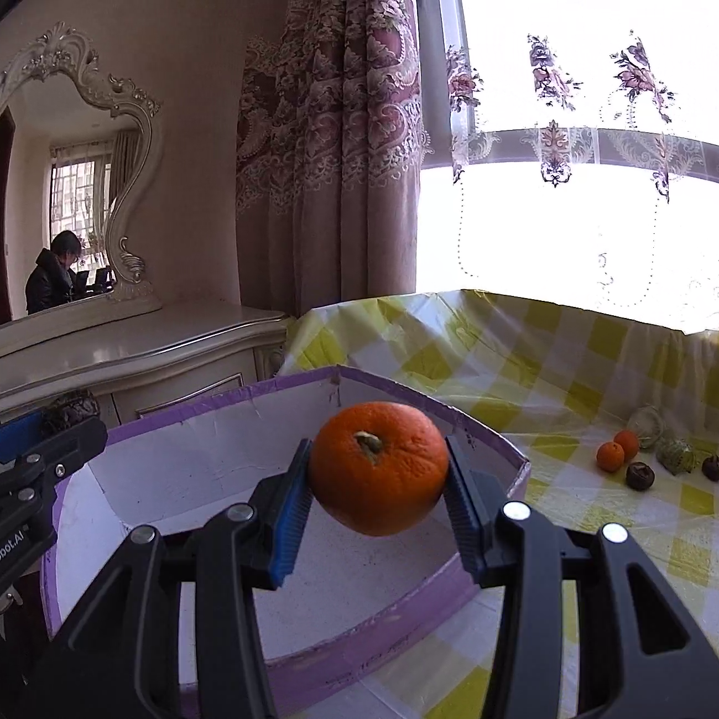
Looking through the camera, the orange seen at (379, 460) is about 9.1 cm away.
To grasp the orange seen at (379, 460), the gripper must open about 4.0 cm.
